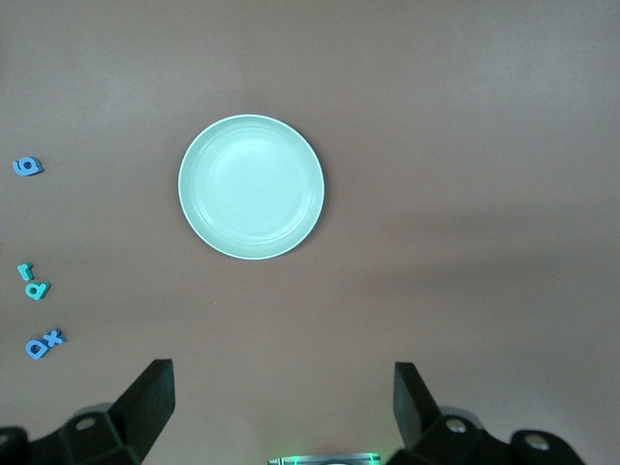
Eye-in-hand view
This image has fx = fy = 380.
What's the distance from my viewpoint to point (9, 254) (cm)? It's about 56.0 cm away.
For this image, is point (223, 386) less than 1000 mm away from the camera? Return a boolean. True
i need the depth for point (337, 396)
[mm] Roughly 617 mm from the viewpoint.
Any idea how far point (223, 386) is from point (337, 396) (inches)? Somewhere around 7.4 in.
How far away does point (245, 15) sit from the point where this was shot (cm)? About 48.0 cm from the camera.
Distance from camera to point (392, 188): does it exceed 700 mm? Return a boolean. False
